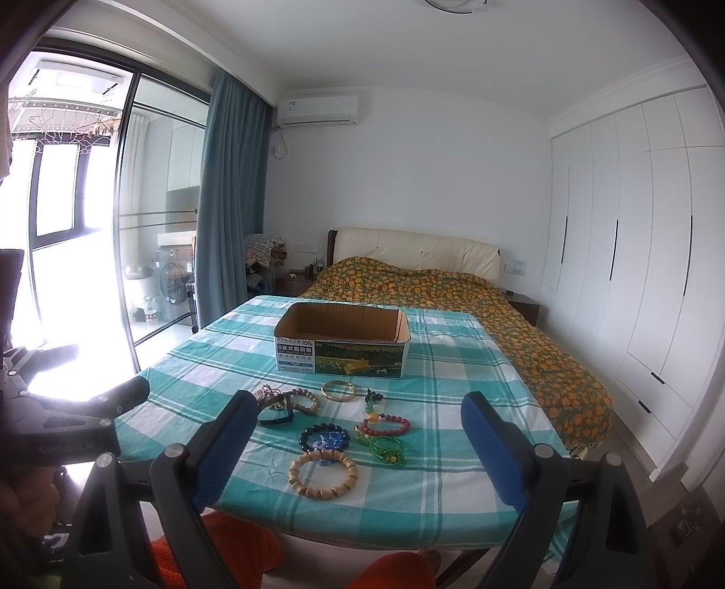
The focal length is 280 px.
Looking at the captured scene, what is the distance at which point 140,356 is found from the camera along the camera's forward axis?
5.179 feet

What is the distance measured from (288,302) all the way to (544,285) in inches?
112.78

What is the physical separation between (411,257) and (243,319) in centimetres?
205.4

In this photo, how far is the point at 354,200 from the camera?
107.06 inches

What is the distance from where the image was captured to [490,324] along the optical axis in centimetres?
176.1

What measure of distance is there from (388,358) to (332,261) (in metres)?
2.337

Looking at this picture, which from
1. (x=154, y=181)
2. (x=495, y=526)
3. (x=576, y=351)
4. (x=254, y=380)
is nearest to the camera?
(x=495, y=526)

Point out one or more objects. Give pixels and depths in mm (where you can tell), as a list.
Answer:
- open cardboard box [342,347]: 567 mm
- checked tabletop [453,363]: 663 mm
- bracelets [338,435]

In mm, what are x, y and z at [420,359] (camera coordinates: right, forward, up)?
(158, 676, -113)

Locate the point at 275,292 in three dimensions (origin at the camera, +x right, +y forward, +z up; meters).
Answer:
(-0.859, 2.847, 0.225)

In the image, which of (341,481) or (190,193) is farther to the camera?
(190,193)

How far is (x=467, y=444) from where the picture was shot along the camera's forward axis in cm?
39.5

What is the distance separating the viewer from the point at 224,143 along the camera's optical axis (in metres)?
1.710

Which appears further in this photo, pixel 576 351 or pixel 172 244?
pixel 172 244

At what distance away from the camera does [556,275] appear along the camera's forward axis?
7.740 ft

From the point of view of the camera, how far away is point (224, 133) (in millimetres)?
1679

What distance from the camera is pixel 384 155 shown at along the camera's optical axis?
252.8 centimetres

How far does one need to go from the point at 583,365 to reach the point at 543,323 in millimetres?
882
